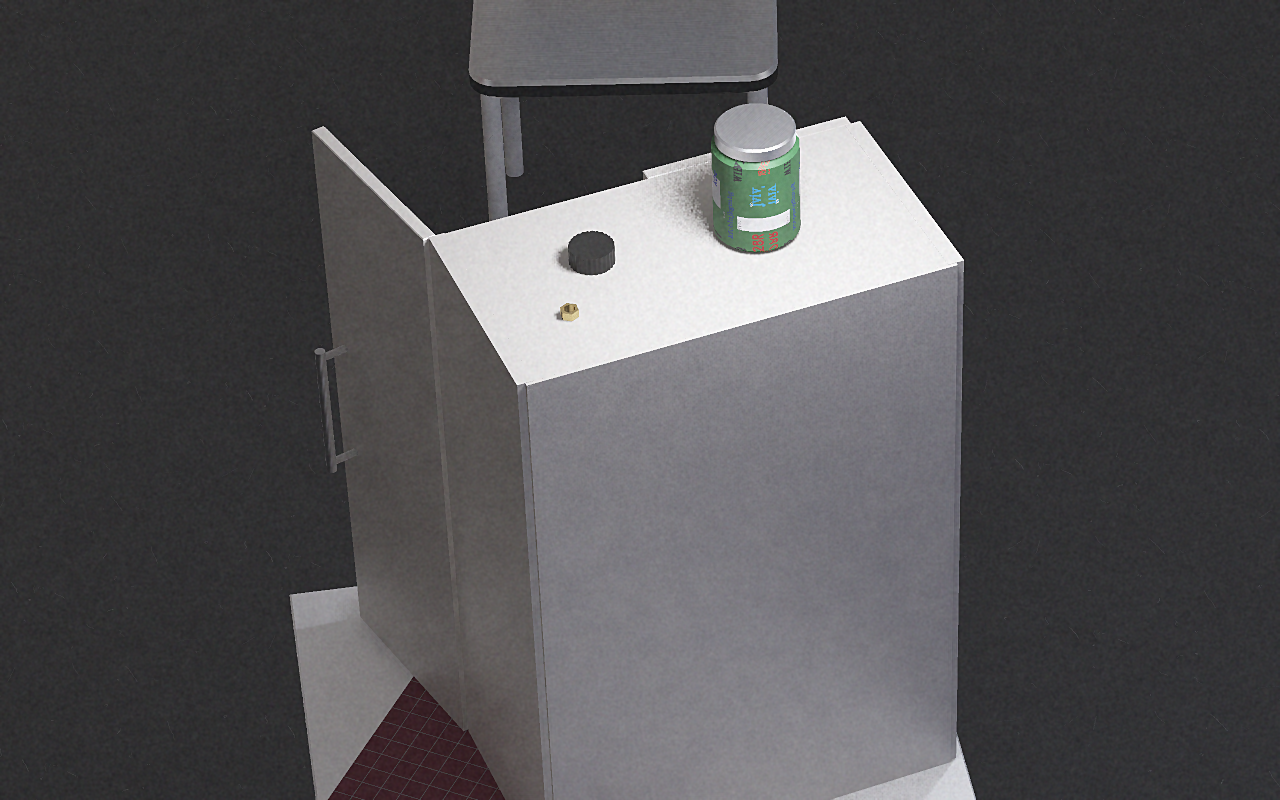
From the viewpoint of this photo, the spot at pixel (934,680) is 462 cm away.
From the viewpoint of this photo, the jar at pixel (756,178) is 424 cm away.
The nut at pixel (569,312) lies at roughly 423 cm from the camera.
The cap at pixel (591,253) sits 428 cm from the camera.
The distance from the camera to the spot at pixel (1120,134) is 701 cm.
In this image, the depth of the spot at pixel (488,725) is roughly 467 cm.
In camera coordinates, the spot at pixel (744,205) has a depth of 427 cm.
